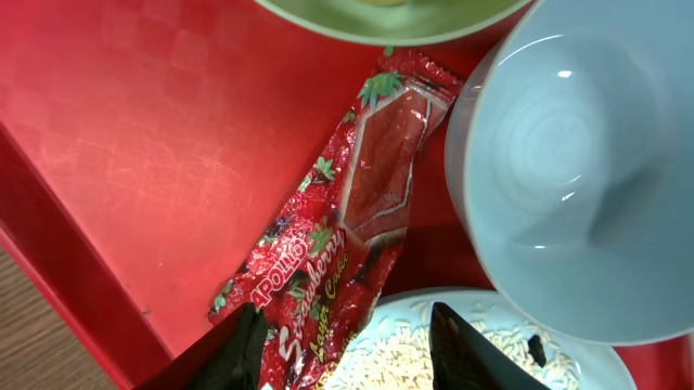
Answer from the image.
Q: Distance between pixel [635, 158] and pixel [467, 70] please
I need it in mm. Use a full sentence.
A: The 3D distance between pixel [635, 158] and pixel [467, 70] comes to 82 millimeters.
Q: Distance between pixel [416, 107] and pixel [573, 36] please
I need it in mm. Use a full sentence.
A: The 3D distance between pixel [416, 107] and pixel [573, 36] comes to 63 millimeters.
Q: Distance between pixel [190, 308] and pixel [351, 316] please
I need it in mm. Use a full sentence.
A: The 3D distance between pixel [190, 308] and pixel [351, 316] comes to 74 millimeters.
